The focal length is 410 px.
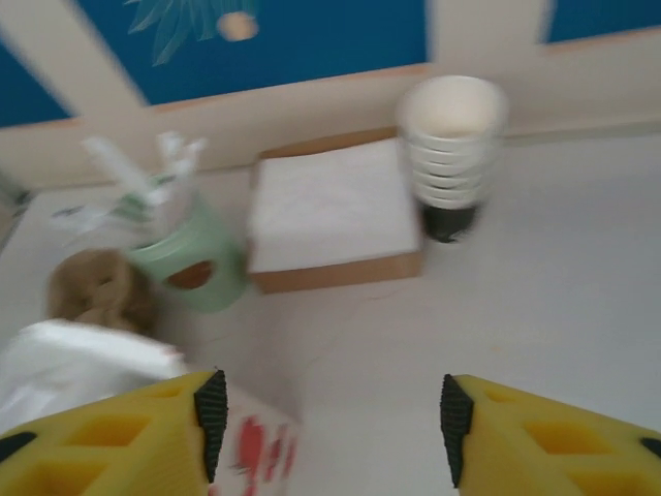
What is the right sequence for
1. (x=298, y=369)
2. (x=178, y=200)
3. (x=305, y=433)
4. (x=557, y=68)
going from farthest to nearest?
1. (x=557, y=68)
2. (x=298, y=369)
3. (x=305, y=433)
4. (x=178, y=200)

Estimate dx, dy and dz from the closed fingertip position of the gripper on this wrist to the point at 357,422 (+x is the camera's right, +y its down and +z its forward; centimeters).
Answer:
(2.9, 14.7, 32.7)

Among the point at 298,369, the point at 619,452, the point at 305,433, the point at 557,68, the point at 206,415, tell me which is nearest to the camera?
the point at 619,452

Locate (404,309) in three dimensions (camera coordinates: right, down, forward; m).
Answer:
(0.089, 0.072, 0.476)

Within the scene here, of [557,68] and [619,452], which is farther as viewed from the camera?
[557,68]

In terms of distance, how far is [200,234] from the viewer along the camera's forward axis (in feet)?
1.443

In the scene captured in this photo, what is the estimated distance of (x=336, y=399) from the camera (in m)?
0.438

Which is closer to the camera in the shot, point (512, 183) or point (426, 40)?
point (426, 40)

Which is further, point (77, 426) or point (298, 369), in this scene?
point (298, 369)

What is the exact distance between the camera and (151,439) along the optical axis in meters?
0.064

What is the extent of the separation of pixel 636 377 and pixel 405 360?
219mm

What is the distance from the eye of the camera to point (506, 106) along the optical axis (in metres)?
0.554

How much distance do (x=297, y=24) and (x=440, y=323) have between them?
39.0 centimetres

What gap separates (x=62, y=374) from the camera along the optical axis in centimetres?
24.2

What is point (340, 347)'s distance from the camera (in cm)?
46.9

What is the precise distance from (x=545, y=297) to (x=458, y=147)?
8.32 inches

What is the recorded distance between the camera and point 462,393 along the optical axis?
0.085 metres

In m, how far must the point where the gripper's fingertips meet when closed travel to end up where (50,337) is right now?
0.226

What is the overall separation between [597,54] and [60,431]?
61.3 centimetres

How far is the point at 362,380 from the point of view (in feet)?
1.453

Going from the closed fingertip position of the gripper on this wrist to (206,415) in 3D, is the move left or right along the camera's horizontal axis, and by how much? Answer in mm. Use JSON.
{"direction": "left", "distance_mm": 28}

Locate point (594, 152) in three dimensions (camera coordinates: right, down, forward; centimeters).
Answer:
(35.3, -12.7, 53.3)

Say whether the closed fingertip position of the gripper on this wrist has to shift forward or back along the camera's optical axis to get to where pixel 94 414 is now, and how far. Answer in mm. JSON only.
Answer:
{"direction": "back", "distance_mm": 23}

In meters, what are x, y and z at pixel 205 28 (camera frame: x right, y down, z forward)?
(-0.152, -0.270, 0.496)

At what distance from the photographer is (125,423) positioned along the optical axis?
0.235 ft

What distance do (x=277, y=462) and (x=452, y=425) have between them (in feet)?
1.229

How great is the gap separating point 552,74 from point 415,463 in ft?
1.595
